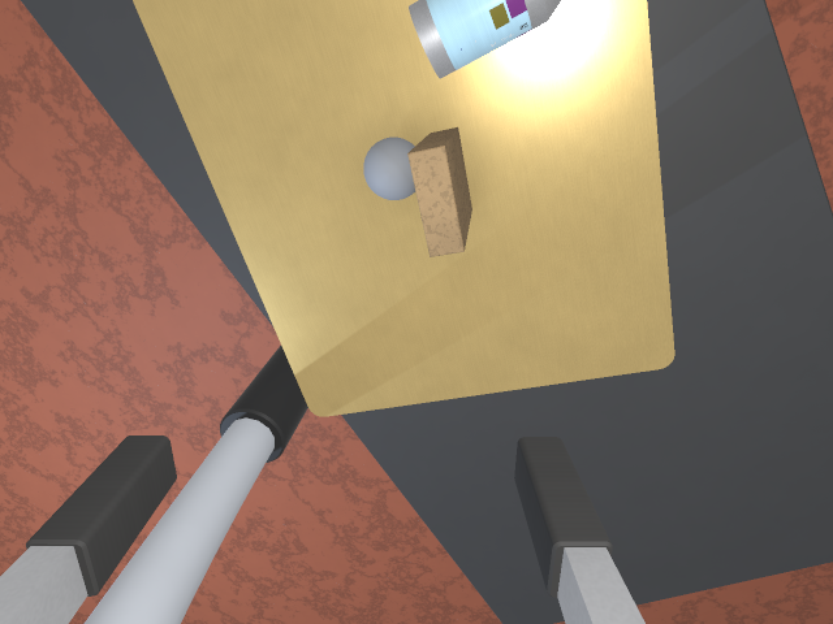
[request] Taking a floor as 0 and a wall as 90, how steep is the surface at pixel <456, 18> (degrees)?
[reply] 3
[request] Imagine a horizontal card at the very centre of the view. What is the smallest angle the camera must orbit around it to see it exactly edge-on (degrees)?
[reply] 63
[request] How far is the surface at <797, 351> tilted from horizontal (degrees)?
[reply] 0
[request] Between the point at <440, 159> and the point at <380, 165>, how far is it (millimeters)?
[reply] 100
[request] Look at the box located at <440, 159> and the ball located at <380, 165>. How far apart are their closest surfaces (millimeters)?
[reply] 7
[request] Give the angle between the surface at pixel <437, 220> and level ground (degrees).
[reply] 0
